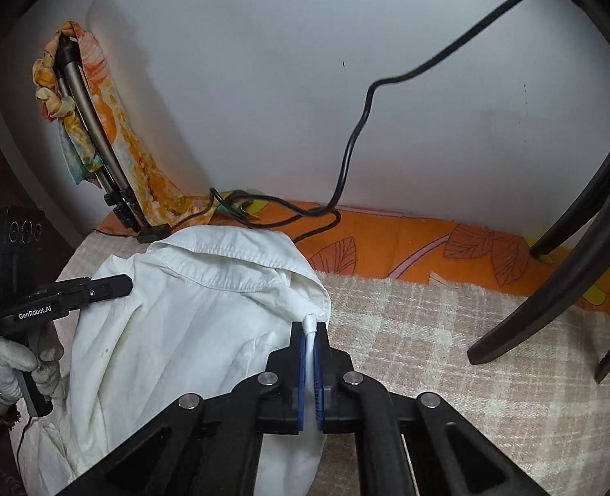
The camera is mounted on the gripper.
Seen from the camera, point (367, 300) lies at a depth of 0.155 meters.
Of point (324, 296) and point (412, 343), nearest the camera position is point (412, 343).
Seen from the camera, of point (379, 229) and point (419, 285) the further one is point (379, 229).
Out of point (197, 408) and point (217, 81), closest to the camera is point (197, 408).
